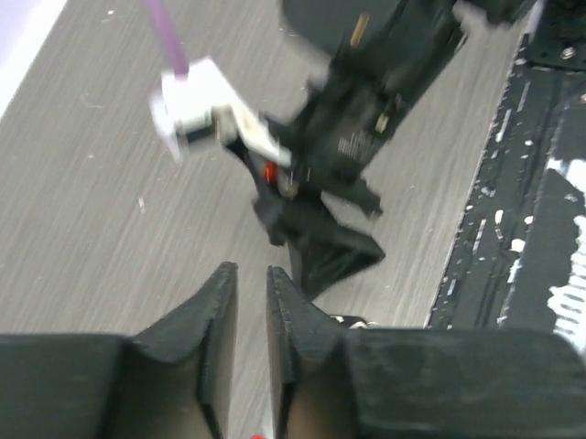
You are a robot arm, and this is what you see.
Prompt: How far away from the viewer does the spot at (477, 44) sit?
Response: The spot at (477, 44) appears at a camera distance of 49.0 centimetres.

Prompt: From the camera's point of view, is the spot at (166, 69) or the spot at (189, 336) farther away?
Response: In this photo, of the spot at (189, 336) and the spot at (166, 69), the more distant one is the spot at (166, 69).

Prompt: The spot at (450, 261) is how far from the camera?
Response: The range from the camera to the spot at (450, 261) is 42.6 centimetres.

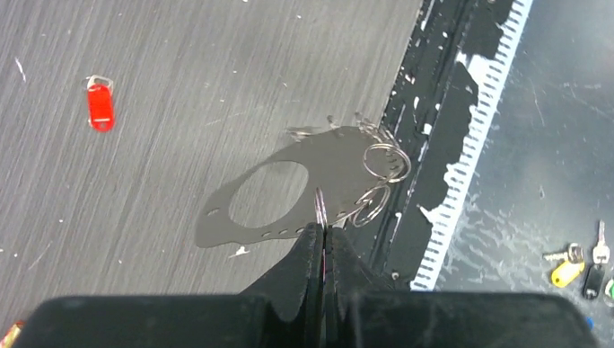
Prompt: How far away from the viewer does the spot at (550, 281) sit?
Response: The spot at (550, 281) appears at a camera distance of 46.3 centimetres.

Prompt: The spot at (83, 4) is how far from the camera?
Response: The range from the camera to the spot at (83, 4) is 41.8 centimetres.

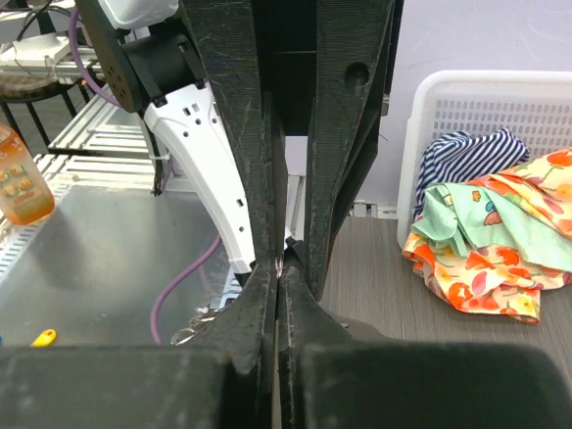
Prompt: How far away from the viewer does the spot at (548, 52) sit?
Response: The spot at (548, 52) appears at a camera distance of 56.4 centimetres.

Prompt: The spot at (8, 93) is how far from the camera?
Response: The range from the camera to the spot at (8, 93) is 140.2 centimetres.

